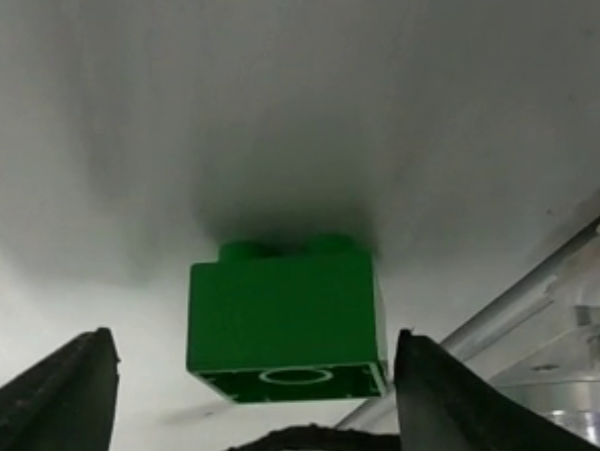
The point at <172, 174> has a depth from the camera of 11.3 centimeters.
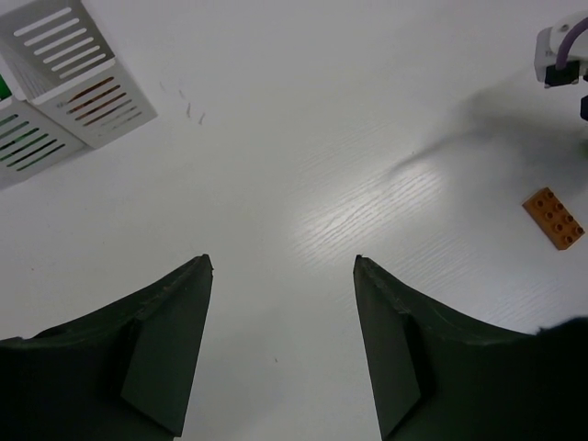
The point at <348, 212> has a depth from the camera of 37.9 centimeters.
